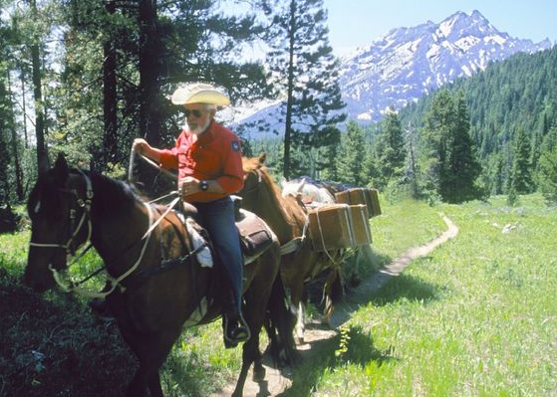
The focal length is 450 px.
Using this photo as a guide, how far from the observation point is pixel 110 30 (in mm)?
11747

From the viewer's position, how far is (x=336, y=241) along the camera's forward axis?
27.5 feet

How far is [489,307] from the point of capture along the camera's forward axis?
1034 cm

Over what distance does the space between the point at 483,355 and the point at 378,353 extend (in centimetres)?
168

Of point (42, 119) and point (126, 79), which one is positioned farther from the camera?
point (42, 119)

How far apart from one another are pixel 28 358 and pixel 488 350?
6843mm

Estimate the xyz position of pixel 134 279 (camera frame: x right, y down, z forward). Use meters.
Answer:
(-1.38, 0.77, 4.28)

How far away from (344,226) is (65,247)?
563 cm

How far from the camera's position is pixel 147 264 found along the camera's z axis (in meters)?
4.36

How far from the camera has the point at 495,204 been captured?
6631 centimetres

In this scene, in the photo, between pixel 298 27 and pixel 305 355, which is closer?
pixel 305 355

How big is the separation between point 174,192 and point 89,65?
38.2 ft

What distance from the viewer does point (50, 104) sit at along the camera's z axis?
1607 cm

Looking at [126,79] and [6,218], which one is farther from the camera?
[6,218]

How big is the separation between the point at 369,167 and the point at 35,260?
72.5 meters

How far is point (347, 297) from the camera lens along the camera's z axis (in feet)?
38.7

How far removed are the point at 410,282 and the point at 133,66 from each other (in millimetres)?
11979

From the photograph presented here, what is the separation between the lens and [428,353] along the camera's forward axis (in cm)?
722

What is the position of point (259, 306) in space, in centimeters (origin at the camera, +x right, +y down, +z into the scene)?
(-26, 149, 616)

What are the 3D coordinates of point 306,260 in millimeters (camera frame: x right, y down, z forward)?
(509, 1127, 8202)

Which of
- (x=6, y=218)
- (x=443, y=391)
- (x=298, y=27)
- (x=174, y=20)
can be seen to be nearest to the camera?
(x=443, y=391)

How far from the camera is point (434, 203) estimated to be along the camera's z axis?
166 feet

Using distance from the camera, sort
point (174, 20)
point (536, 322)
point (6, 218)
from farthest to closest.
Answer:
point (6, 218) > point (174, 20) > point (536, 322)
